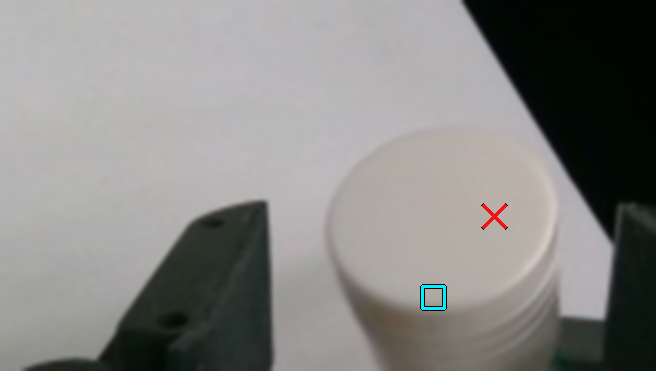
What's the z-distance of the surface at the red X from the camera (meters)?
0.083m.
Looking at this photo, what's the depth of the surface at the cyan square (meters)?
0.079m.
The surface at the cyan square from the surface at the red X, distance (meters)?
0.012m.
